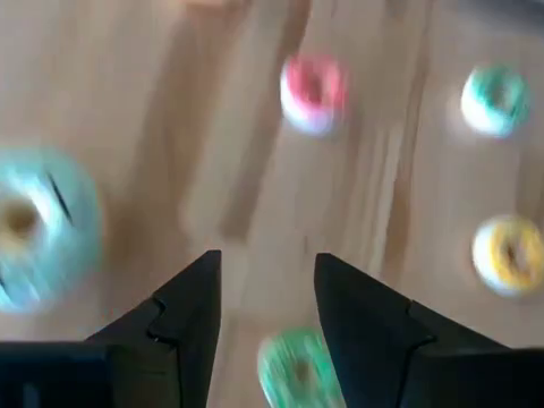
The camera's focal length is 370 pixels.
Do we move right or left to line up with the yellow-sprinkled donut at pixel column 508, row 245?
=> right
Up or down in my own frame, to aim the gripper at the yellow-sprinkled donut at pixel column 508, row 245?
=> down
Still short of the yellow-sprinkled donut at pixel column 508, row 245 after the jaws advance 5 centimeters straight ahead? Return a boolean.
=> true
